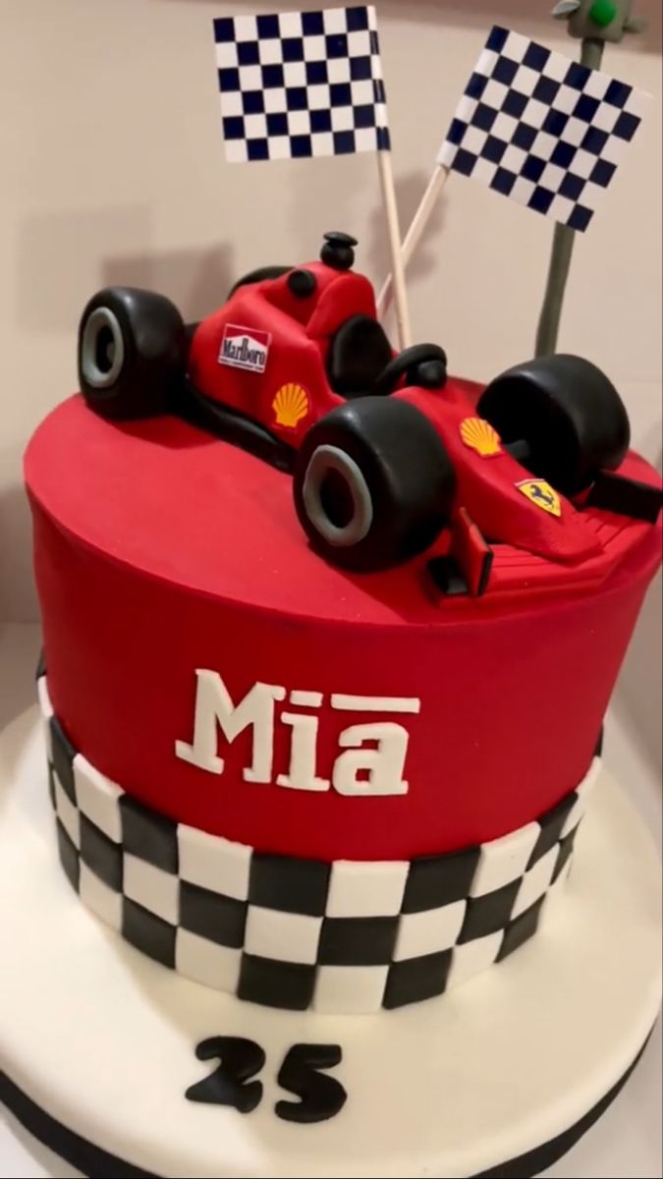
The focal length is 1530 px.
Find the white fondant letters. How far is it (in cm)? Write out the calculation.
Location: (257, 713)
Endpoints: (193, 718), (406, 756)
Size in the image = √((406 - 193)² + (756 - 718)²) = 216 px
Actual size ≈ 6.4 cm
Depth = focal length × actual size / size in the image = 1530 × 6.4 / 216 = 45.3 cm
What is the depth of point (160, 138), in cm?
62.1
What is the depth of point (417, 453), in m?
0.44
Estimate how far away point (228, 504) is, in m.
0.49
